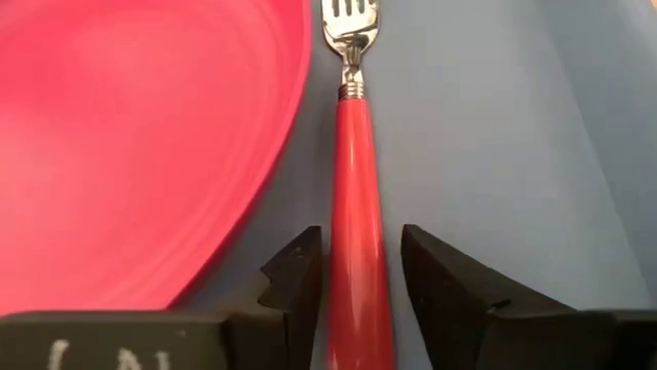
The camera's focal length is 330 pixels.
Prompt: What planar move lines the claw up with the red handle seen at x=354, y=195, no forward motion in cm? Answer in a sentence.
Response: The sideways and vertical offset from the gripper's axis to the red handle seen at x=354, y=195 is 0.3 cm left and 1.8 cm up.

